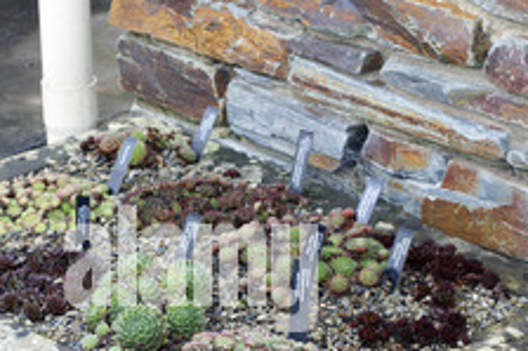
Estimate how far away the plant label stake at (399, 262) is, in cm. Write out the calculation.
Endpoints: (408, 229), (390, 288)
Actual size ≈ 14.6 cm
Apparent size = sqrt((408 - 390)^2 + (288 - 229)^2) = 62 px
Focal length ≈ 1520 px
Depth = focal length * actual size / apparent size = 1520 * 14.6 / 62 = 357.9 cm
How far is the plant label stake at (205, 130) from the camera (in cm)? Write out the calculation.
Endpoints: (218, 108), (196, 160)
Actual size ≈ 15.5 cm
Apparent size = sqrt((218 - 196)^2 + (160 - 108)^2) = 56 px
Depth = focal length * actual size / apparent size = 1520 * 15.5 / 56 = 420.7 cm
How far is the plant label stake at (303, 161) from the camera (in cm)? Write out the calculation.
Endpoints: (307, 130), (295, 191)
Actual size ≈ 16.3 cm
Apparent size = sqrt((307 - 295)^2 + (191 - 130)^2) = 62 px
Depth = focal length * actual size / apparent size = 1520 * 16.3 / 62 = 399.6 cm
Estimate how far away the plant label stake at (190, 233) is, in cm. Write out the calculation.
Endpoints: (196, 213), (182, 257)
Actual size ≈ 10.9 cm
Apparent size = sqrt((196 - 182)^2 + (257 - 213)^2) = 46 px
Depth = focal length * actual size / apparent size = 1520 * 10.9 / 46 = 360.2 cm
